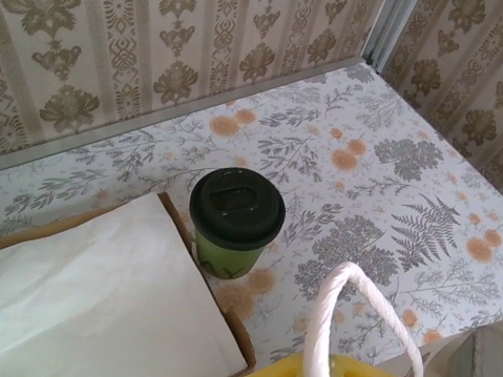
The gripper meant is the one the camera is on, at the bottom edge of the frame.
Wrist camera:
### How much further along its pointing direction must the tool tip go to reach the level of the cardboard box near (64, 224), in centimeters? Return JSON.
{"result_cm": 28.1}

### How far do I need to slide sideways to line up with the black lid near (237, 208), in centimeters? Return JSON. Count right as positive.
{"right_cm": -7.0}

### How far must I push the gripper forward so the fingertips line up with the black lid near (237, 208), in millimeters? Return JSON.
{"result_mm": 268}

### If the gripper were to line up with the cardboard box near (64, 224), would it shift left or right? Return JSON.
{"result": "left"}

